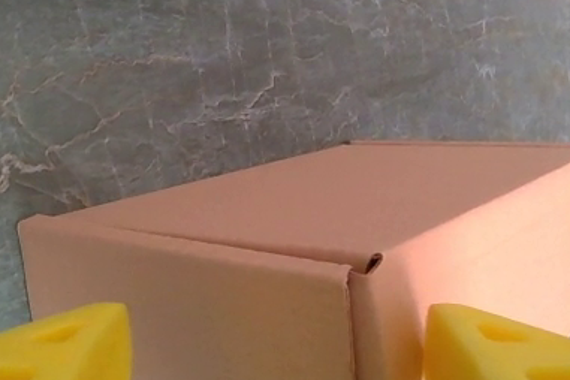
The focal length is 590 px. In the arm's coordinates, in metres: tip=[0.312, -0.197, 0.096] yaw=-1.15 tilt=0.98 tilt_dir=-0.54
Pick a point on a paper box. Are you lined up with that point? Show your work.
Paper box: pixel (280, 283)
Spot straight below the gripper: (275, 331)
Error right in the image ≈ -0.001 m
Error up in the image ≈ 0.008 m
Image right, in the arm's axes = (cos(yaw), sin(yaw)) = (cos(-1.15), sin(-1.15)) = (0.408, -0.913)
Image up, in the arm's axes = (-sin(yaw), cos(yaw)) = (0.913, 0.408)
Move = error right × image right + error up × image up = -0.001 × (0.408, -0.913) + 0.008 × (0.913, 0.408) = (0.007, 0.004) m
Goal = tip + move = (0.312, -0.197) + (0.007, 0.004) = (0.319, -0.193) m
Distance to move = √(0.007² + 0.004²) = 0.008 m
Lined up (within 0.02 m)? 0.008 < 0.02, so yes
